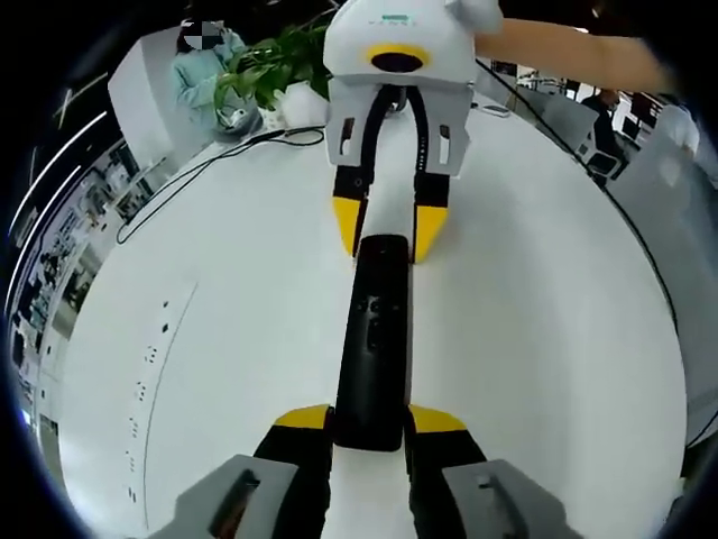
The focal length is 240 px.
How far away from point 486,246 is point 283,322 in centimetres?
18.1

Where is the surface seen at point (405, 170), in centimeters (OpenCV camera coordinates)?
(4.4, -15.0, 27.6)

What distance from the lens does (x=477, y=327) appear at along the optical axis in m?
0.151

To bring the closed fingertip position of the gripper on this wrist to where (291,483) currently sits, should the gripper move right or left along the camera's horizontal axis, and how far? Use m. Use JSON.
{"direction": "left", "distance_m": 0.020}

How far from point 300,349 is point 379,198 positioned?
0.175 m

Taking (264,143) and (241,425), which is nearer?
(241,425)

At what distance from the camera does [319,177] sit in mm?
288

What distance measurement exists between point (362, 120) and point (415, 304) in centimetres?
13.1

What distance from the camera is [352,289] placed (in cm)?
16.7

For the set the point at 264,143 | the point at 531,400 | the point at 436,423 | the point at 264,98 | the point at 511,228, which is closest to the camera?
the point at 436,423

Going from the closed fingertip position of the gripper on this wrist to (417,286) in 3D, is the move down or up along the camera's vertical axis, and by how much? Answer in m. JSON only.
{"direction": "up", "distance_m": 0.051}

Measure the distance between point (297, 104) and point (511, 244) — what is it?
52.0cm

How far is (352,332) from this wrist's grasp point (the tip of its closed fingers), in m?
0.029

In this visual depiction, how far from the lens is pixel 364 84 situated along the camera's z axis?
0.107m

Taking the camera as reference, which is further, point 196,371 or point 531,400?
point 196,371

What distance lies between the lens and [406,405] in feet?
0.347

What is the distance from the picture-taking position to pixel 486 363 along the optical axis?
0.446ft

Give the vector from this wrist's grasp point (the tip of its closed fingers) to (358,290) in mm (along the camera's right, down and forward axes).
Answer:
(-6, -48, 38)

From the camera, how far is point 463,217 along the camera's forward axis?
0.215 meters

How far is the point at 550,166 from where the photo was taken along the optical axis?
281mm

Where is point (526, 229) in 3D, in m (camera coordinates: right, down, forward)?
(0.158, -0.059, 0.199)

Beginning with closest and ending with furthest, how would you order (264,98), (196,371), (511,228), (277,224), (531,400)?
(531,400), (196,371), (511,228), (277,224), (264,98)

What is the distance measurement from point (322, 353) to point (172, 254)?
0.284 meters

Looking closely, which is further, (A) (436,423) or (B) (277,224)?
(B) (277,224)

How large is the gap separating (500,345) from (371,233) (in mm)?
144

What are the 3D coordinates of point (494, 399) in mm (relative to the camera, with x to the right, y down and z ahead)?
(76, 70, 122)

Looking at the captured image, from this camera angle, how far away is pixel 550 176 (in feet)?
0.854
